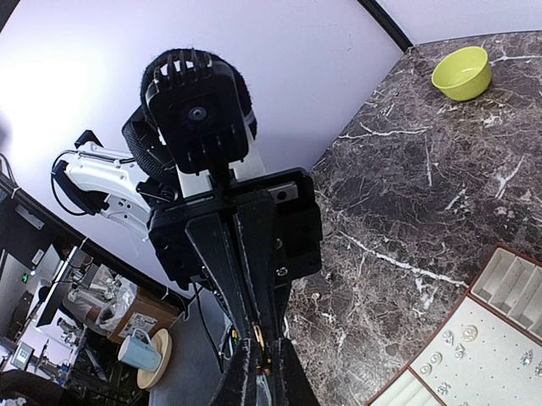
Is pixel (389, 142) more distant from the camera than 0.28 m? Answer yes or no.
Yes.
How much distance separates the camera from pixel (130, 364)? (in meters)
Approx. 0.656 m.
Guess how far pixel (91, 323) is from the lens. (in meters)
Approx. 1.066 m.
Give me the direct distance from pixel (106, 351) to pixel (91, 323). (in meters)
Approx. 2.531 m.
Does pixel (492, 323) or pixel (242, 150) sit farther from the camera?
Pixel (492, 323).
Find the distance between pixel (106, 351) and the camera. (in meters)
Approx. 2.906 m.
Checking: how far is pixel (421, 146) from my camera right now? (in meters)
Approx. 0.429 m.
